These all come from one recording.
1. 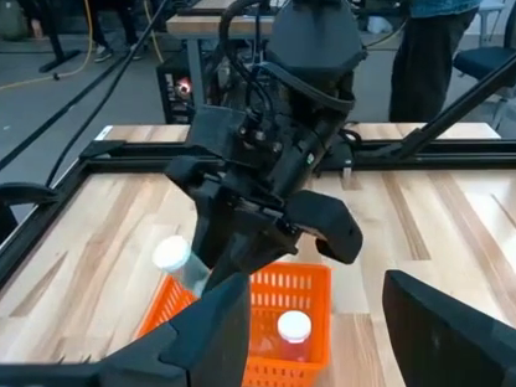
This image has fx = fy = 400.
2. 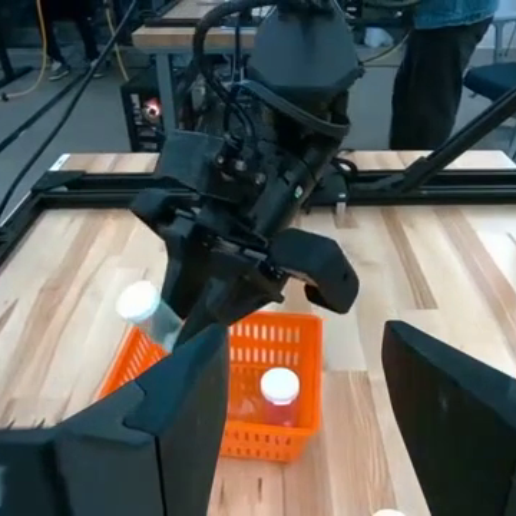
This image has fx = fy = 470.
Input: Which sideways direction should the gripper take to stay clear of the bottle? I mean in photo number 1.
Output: Right.
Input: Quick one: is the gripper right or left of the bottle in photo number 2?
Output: Right.
